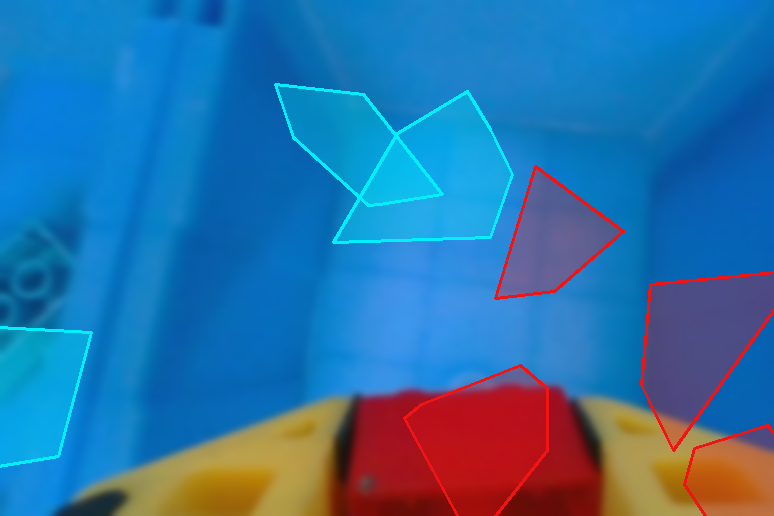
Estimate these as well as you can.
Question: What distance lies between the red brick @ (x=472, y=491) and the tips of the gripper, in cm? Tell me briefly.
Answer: Distance from the claw tips to the red brick @ (x=472, y=491) is estimated at 2.2 centimetres.

